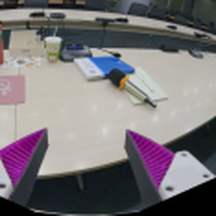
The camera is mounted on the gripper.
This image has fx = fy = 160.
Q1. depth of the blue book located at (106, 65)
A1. The blue book located at (106, 65) sits about 34.2in away.

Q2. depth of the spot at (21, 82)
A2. The spot at (21, 82) sits about 25.4in away.

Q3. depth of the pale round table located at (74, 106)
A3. The pale round table located at (74, 106) sits about 24.2in away.

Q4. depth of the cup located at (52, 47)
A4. The cup located at (52, 47) sits about 29.9in away.

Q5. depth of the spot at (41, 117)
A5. The spot at (41, 117) sits about 21.0in away.

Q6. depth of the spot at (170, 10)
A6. The spot at (170, 10) sits about 265.1in away.

